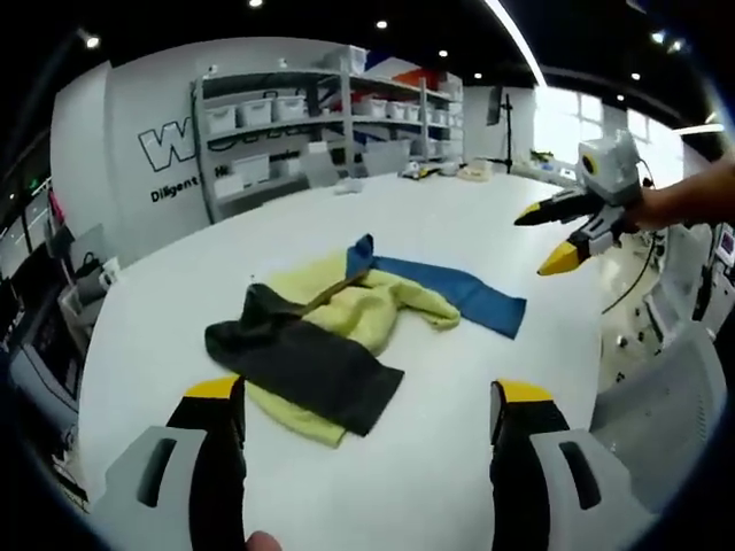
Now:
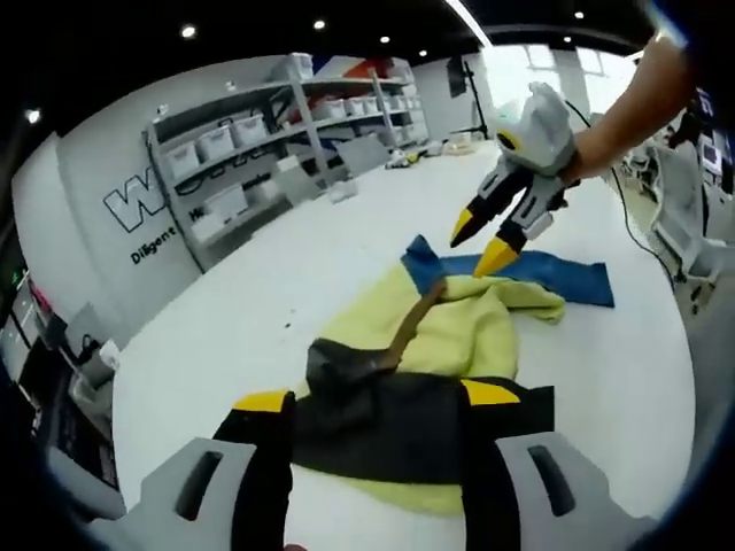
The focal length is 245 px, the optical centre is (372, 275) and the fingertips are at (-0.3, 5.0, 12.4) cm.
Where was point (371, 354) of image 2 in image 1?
[292, 304]
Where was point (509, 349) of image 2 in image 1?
[380, 329]
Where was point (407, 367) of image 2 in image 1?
[309, 318]
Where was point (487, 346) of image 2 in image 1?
[363, 319]
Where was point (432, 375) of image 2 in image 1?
[320, 327]
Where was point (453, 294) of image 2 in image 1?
[368, 282]
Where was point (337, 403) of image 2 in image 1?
[252, 322]
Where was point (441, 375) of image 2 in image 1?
[325, 329]
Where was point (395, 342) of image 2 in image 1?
[312, 302]
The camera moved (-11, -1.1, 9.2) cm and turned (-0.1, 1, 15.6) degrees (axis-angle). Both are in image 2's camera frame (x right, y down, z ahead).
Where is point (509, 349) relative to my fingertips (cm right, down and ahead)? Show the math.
Match in image 1: (380, 329)
Lens distortion: too large to triangulate
Estimated depth: about 20.0 cm
Right of the camera: about 13.1 cm
Down from the camera: about 7.1 cm
Offset = (right, down, depth) - fingertips = (13.1, 7.1, 20.0) - (-0.3, 5.0, 12.4) = (13.4, 2.1, 7.6) cm
If I closed now, would that point be between the fingertips? no
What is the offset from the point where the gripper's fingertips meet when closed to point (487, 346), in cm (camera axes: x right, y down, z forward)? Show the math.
Match in image 1: (363, 319)
Lens distortion: too large to triangulate
Estimated depth: about 20.9 cm
Right of the camera: about 11.0 cm
Down from the camera: about 6.8 cm
Offset = (right, down, depth) - fingertips = (11.0, 6.8, 20.9) - (-0.3, 5.0, 12.4) = (11.3, 1.8, 8.5) cm
If I closed now, would that point be between the fingertips? no
